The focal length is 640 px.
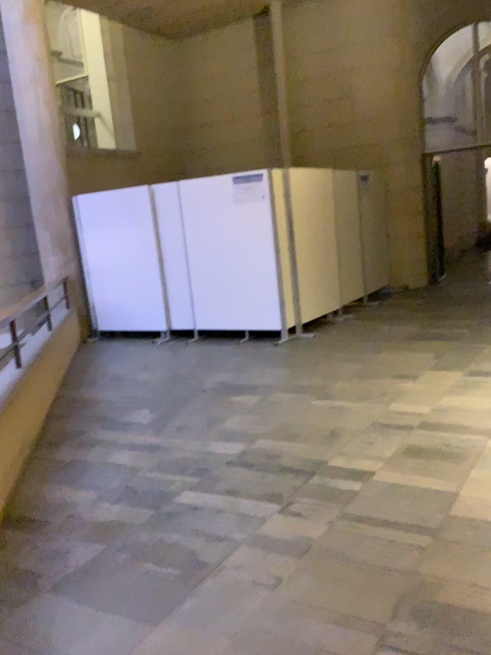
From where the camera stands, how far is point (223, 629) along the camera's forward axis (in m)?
2.28

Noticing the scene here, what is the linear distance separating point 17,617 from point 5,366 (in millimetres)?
2644

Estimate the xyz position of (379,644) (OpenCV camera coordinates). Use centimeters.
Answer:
(45, 106, 212)

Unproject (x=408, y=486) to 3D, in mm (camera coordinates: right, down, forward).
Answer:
(845, 822, 3285)

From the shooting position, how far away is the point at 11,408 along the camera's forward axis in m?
3.98

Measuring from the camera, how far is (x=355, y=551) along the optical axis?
271 centimetres

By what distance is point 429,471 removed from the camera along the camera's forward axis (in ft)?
11.3

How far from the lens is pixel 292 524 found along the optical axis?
9.83 ft

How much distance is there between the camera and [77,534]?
312 centimetres

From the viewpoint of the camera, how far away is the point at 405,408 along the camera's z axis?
4486mm

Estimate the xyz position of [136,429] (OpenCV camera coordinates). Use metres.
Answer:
(-0.79, 0.75, 4.67)

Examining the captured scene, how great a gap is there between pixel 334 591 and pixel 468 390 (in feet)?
8.66

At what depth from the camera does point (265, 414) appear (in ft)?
15.4

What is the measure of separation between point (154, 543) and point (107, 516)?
0.45 meters

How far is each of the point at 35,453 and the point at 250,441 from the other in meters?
1.48

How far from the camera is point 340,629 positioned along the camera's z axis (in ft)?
7.28

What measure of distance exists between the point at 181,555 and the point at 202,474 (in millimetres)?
917
